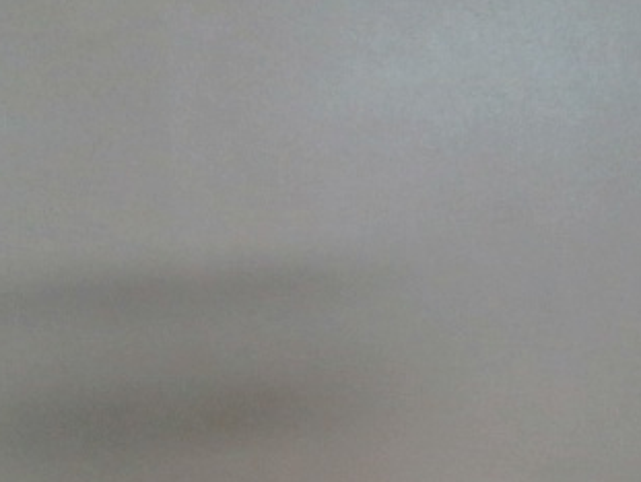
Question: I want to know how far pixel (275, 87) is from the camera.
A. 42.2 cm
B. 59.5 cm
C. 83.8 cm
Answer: B

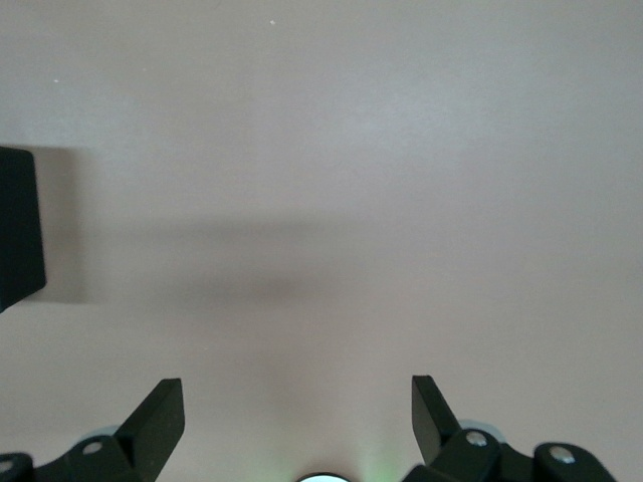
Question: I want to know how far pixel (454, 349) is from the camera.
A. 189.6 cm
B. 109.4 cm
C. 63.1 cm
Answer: C

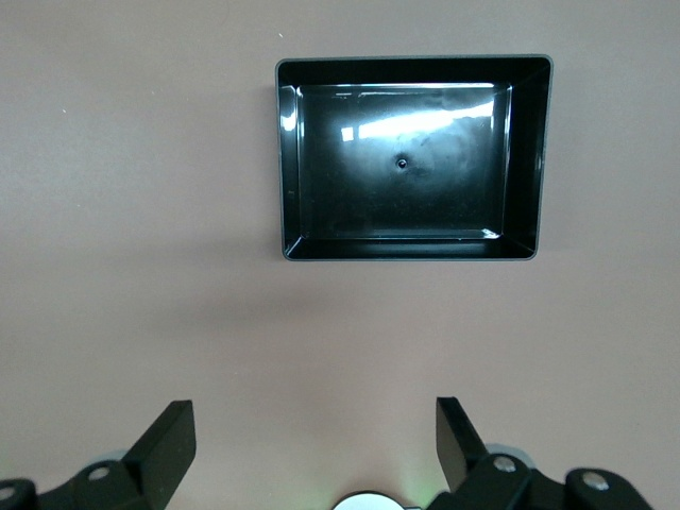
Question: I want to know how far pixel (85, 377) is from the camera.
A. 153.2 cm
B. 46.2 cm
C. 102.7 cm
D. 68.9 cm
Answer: D

